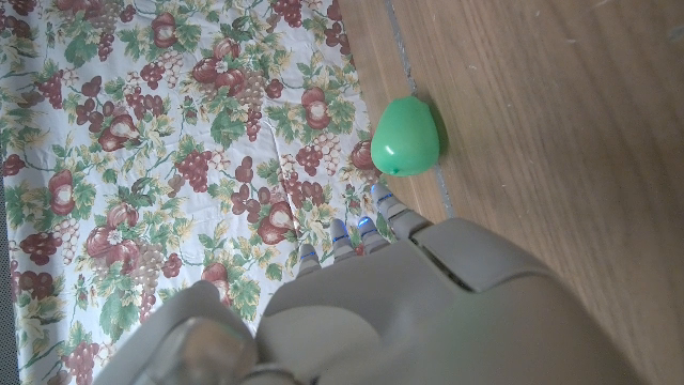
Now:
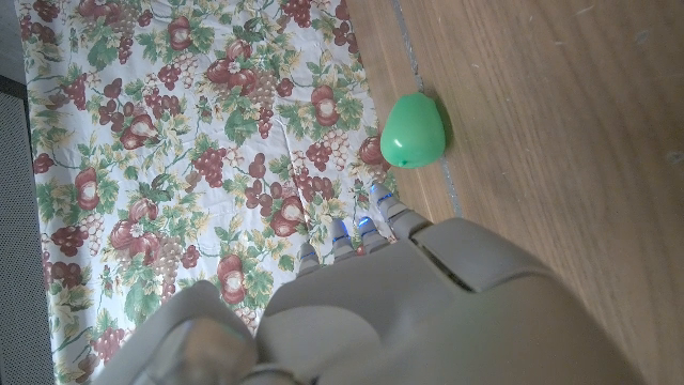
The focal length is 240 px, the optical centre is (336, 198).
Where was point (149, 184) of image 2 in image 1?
[128, 188]
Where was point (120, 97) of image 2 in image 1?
[99, 96]
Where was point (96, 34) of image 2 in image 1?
[75, 29]
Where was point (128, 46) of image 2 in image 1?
[109, 42]
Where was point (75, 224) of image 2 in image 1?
[47, 230]
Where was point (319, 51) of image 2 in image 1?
[310, 52]
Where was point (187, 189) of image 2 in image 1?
[170, 194]
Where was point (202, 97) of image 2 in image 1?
[187, 98]
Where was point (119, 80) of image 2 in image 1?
[98, 78]
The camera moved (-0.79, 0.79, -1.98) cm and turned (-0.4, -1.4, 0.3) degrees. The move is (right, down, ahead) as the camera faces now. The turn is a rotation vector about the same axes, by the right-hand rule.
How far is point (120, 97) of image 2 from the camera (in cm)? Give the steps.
In image 1: (99, 96)
Lens distortion: small, but non-square pixels can throw off triangulation
Depth ≈ 59.0 cm
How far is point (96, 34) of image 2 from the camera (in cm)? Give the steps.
In image 1: (75, 29)
Lens distortion: small, but non-square pixels can throw off triangulation
Depth ≈ 61.9 cm
